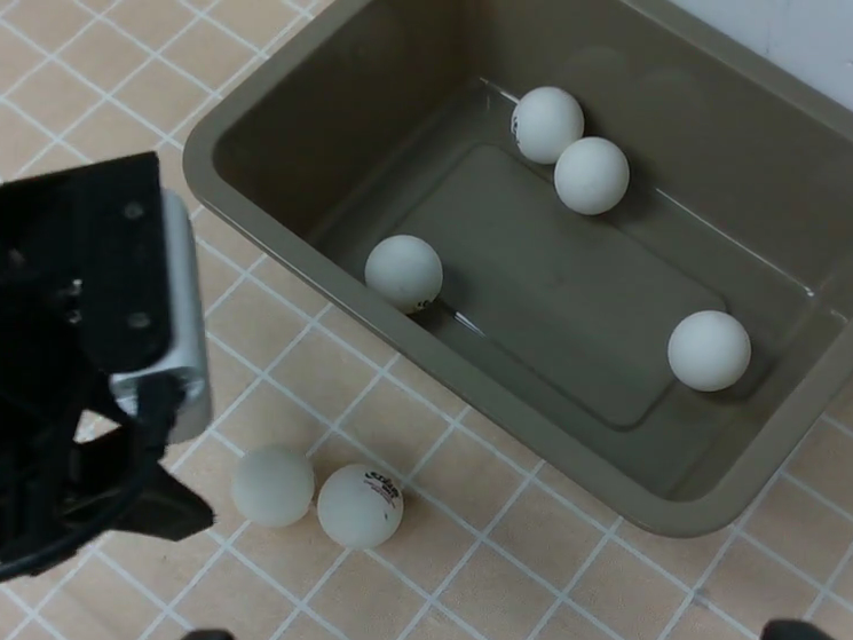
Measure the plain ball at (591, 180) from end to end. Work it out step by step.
Real span ≈ 4.0 cm
Endpoints: (591, 137), (591, 214)
Span in pixels = 214 - 137 = 77 px
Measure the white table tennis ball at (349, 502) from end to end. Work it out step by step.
Real span ≈ 3.9 cm
Endpoints: (322, 489), (398, 527)
Span in pixels = √((398 - 322)² + (527 - 489)²) = 85 px
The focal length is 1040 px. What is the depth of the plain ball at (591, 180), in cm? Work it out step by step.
Distance = focal length · real span / span in pixels = 1040 · 4.0 / 77 = 54.0 cm
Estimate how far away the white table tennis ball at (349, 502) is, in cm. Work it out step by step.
Distance = focal length · real span / span in pixels = 1040 · 3.9 / 85 = 47.7 cm
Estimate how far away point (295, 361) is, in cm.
54.3
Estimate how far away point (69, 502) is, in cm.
35.2
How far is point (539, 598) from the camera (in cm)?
49.4
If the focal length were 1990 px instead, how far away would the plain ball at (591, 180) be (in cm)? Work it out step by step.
Distance = focal length · real span / span in pixels = 1990 · 4.0 / 77 = 103.4 cm
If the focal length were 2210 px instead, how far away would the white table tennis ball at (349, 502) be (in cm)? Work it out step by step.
Distance = focal length · real span / span in pixels = 2210 · 3.9 / 85 = 101.4 cm
